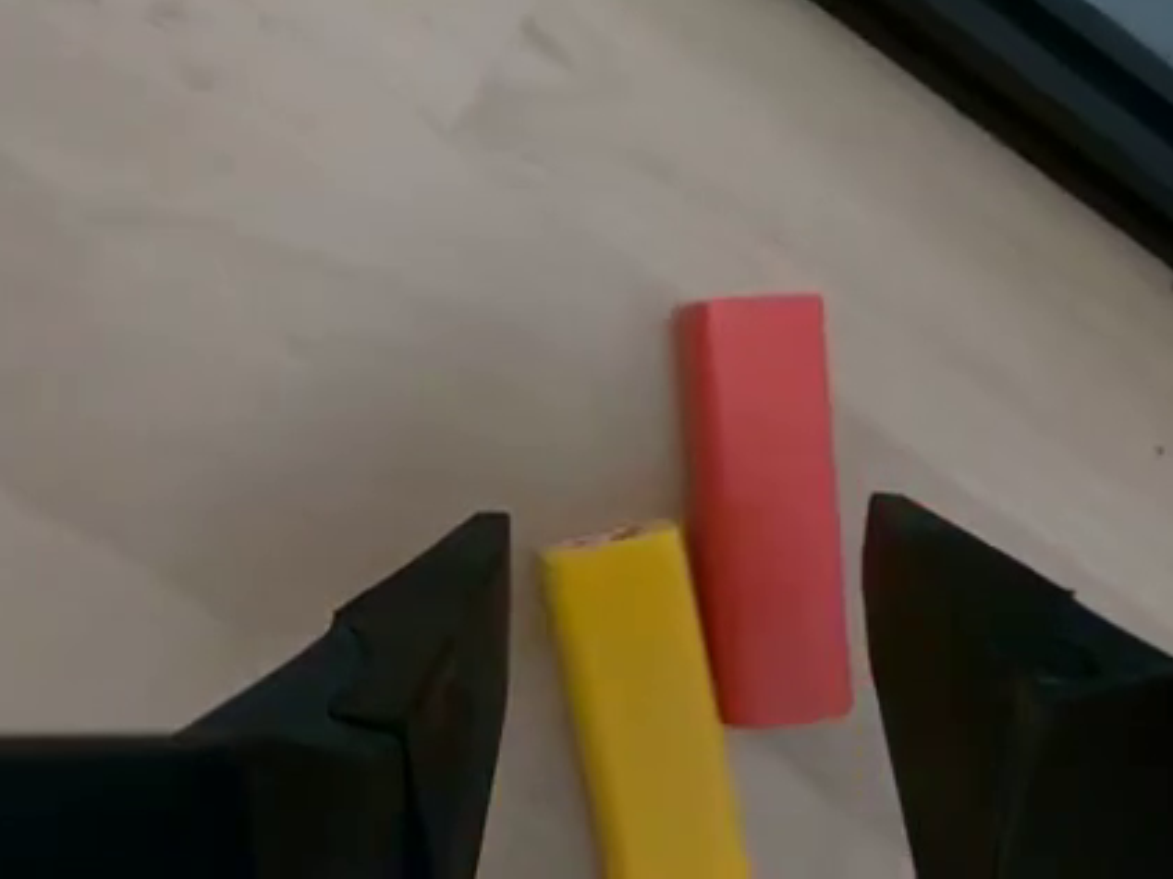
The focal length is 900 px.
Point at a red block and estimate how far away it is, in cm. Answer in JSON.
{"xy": [763, 528], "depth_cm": 15.2}
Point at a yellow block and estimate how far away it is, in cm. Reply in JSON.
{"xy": [617, 575], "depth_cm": 14.8}
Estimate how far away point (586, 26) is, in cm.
16.4
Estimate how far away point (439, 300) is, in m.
0.161
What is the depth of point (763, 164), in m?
0.168
